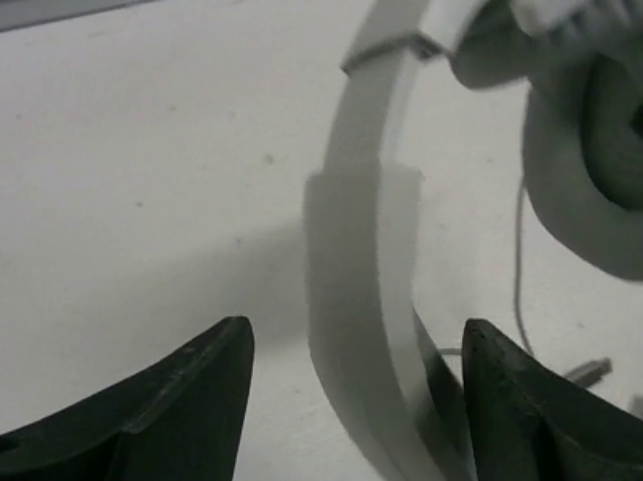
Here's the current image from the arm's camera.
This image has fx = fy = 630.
(1) How far back from the lens is pixel (176, 219)?
Solution: 45.1 cm
(2) In the actual world, pixel (536, 427) is how far from pixel (279, 136)?
Solution: 42.2 cm
(3) What is the distance between the camera and pixel (130, 369)?
Solution: 41.1 cm
